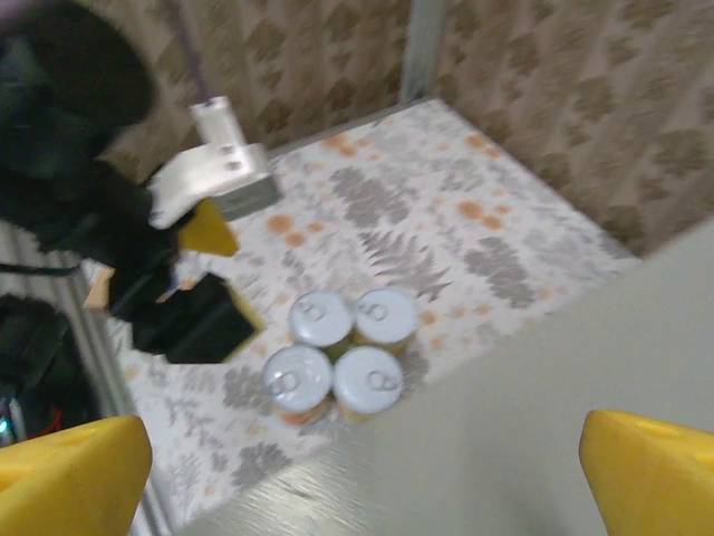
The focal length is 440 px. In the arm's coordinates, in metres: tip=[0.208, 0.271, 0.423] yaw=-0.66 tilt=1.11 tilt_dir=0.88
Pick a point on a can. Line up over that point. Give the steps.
Can: pixel (298, 371)
Spot straight below the gripper: (354, 492)
Error right in the picture ≈ -0.047 m
Error up in the picture ≈ 0.173 m
Picture right, in the arm's axes = (cos(yaw), sin(yaw)) = (cos(-0.66), sin(-0.66)) = (0.790, -0.613)
Picture up, in the arm's axes = (-sin(yaw), cos(yaw)) = (0.613, 0.790)
Move = error right × picture right + error up × picture up = -0.047 × (0.790, -0.613) + 0.173 × (0.613, 0.790) = (0.069, 0.165) m
New position = tip + move = (0.208, 0.271) + (0.069, 0.165) = (0.277, 0.436) m
Distance to move = √(0.069² + 0.165²) = 0.179 m
Lined up to begin with (within 0.02 m)? 0.179 ≥ 0.02, so no
